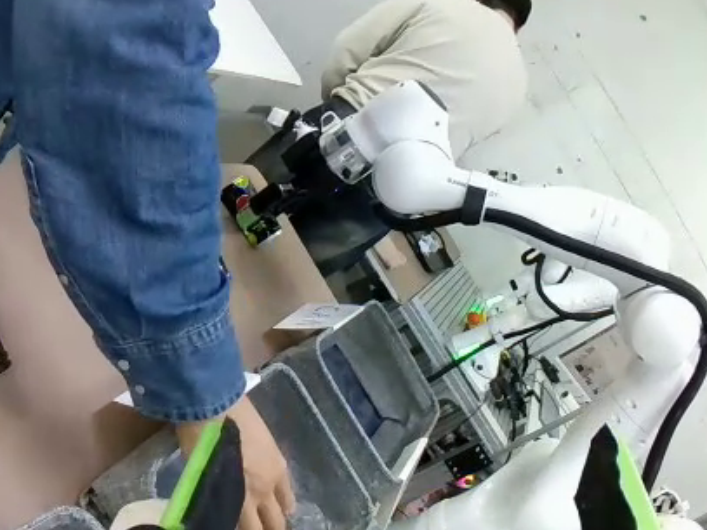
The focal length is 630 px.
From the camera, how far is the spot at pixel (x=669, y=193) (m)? approx. 3.15 m
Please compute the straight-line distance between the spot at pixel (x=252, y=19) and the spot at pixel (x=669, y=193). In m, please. approx. 2.51 m
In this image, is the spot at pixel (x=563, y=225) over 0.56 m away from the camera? yes
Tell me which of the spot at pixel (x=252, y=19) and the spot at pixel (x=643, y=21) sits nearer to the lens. the spot at pixel (x=252, y=19)
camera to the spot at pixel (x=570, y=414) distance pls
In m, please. approx. 2.63 m
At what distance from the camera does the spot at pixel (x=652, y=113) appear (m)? approx. 3.11 m
